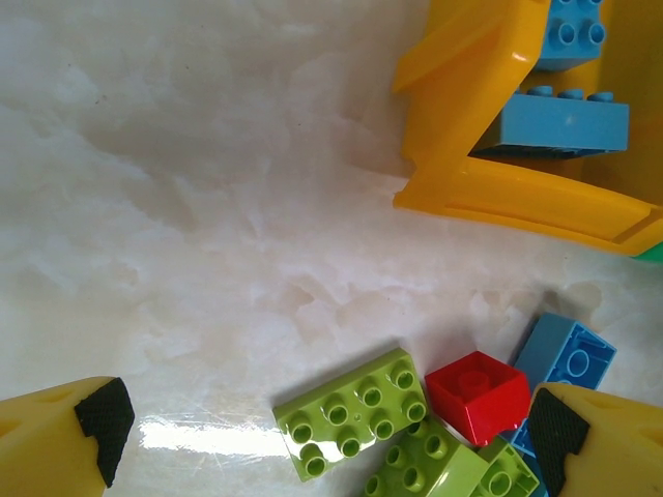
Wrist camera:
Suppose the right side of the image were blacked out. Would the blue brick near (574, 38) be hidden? yes
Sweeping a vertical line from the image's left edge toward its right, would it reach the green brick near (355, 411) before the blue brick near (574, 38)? yes
